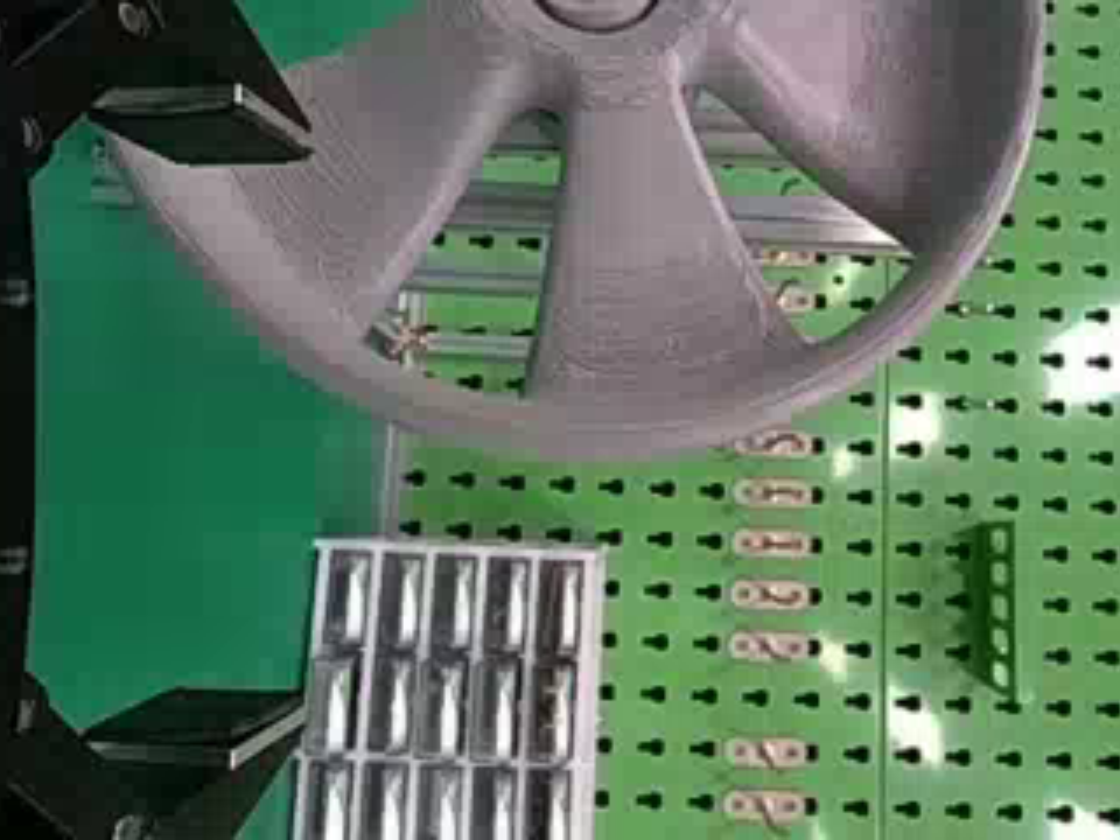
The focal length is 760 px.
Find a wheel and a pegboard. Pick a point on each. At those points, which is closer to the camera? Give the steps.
Wheel: at (883, 85), depth ≈ 24.6 cm
Pegboard: at (1111, 411), depth ≈ 77.8 cm
Depths: 24.6 < 77.8
Closer to the camera: wheel
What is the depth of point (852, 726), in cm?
73.6
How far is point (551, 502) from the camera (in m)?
0.755
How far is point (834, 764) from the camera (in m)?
0.731
